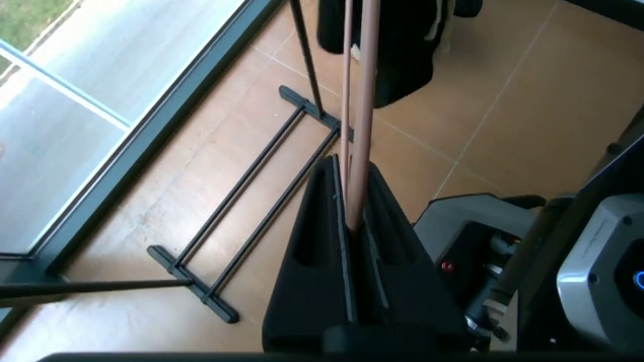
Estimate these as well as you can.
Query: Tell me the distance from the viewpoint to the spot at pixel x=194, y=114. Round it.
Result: Its depth is about 133cm.
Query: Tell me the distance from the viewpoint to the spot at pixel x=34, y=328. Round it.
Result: Its depth is about 117cm.
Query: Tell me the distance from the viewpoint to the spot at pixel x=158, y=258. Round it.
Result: Its depth is about 115cm.
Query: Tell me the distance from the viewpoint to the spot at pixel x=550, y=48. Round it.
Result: Its depth is about 124cm.
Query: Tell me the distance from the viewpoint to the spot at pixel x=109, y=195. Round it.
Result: Its depth is about 122cm.
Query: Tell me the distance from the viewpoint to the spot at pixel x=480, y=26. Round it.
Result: Its depth is about 130cm.
